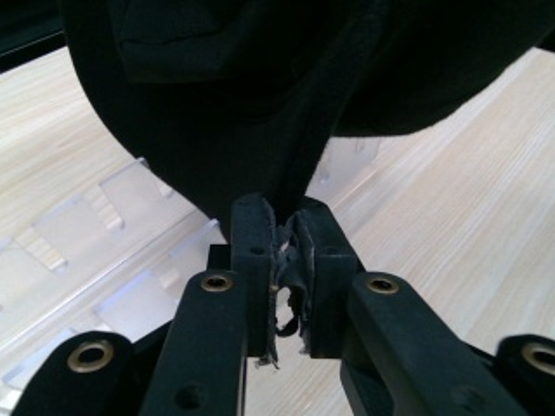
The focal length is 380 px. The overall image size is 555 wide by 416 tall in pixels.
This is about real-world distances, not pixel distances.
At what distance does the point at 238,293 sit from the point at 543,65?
0.451m

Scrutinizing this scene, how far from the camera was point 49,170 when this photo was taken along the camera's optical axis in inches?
11.63

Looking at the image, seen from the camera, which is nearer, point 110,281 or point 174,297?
point 174,297

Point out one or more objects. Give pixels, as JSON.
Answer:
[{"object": "cloth", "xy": [261, 96]}, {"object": "clear plastic rack", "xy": [44, 260]}]

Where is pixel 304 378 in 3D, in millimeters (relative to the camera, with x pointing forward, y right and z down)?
(200, 14, 90)

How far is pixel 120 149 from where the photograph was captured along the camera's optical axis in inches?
12.25

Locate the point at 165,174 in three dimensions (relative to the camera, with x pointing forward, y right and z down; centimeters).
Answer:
(20.2, -6.1, -1.9)

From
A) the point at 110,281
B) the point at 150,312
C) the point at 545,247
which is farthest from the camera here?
the point at 545,247

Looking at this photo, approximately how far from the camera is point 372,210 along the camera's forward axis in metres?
0.272

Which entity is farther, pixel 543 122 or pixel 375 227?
pixel 543 122

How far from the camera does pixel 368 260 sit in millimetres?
245

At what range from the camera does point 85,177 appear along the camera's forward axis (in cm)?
29.1

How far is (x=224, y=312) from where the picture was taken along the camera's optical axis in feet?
0.209

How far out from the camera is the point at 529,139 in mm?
322

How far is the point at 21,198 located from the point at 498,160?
37.3 cm

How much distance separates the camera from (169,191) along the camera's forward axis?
0.234 meters

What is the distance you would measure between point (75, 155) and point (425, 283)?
28.6 cm

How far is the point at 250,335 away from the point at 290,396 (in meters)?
0.134
